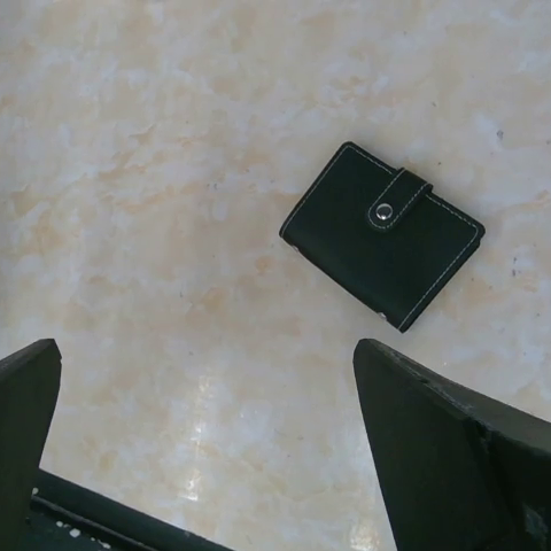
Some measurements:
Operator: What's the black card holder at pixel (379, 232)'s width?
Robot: About 4.1 in.
